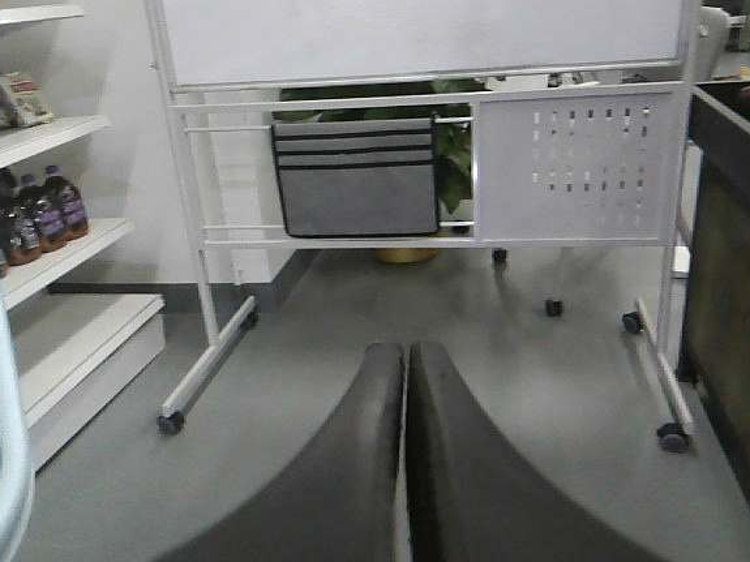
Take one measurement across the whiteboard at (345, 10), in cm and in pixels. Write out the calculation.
True size: about 115.5 cm
Opposite edges: (161, 10), (682, 10)
Size in the image = 682 - 161 = 521 px
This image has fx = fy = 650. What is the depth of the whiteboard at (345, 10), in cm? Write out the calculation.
Distance = focal length * true size / size in the image = 650 * 115.5 / 521 = 144.1 cm
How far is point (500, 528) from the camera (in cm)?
6.3
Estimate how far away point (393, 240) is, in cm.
161.3
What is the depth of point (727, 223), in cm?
131.6
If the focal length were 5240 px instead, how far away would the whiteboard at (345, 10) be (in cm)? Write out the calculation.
Distance = focal length * true size / size in the image = 5240 * 115.5 / 521 = 1161.7 cm
